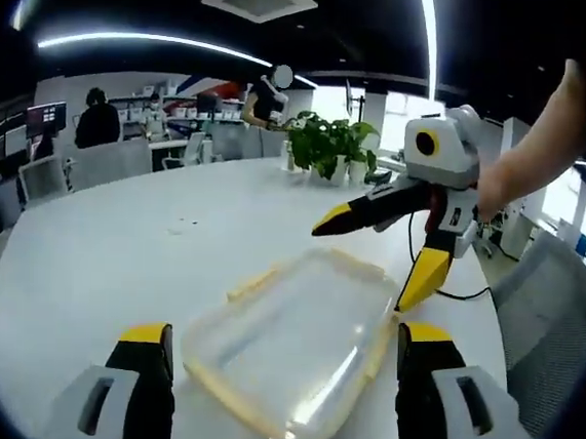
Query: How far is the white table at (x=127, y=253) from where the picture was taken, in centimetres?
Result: 27.8
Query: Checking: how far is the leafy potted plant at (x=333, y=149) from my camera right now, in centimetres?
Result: 72.3
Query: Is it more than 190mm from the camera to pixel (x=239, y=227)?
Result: yes
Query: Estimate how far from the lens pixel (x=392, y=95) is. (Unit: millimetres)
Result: 4591
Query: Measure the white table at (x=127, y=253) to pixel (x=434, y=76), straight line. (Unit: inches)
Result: 211.3
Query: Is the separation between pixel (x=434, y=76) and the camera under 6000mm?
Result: yes
